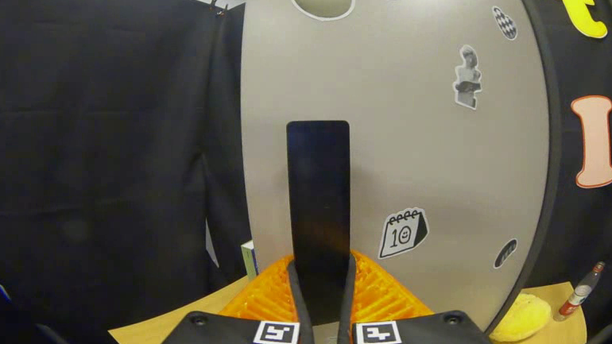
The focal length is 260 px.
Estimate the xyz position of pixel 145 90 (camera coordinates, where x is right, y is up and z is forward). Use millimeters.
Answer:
(-497, 264, 646)

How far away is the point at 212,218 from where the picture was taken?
83.8 cm

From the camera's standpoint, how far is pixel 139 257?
0.66m

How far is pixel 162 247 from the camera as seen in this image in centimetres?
72.2

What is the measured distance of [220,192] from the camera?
0.82 meters

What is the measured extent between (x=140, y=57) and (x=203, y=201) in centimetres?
57.6

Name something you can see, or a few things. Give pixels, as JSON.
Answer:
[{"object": "shoe cabinet door", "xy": [404, 115]}, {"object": "small red-capped bottle", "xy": [582, 291]}, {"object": "tall black handle", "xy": [318, 187]}, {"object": "small box", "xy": [249, 259]}]

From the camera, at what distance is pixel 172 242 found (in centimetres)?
74.9

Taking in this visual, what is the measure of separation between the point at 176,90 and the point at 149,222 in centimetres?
47.8

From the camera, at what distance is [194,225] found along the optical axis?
31.64 inches

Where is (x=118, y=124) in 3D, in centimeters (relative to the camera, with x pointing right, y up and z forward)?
(-55.5, 14.0, 60.5)

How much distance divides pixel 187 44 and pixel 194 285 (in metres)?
0.95

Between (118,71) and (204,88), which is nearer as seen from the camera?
(118,71)

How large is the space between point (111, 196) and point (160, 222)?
18.3 centimetres

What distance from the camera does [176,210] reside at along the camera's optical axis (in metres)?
0.76

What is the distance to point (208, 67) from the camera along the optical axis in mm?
786
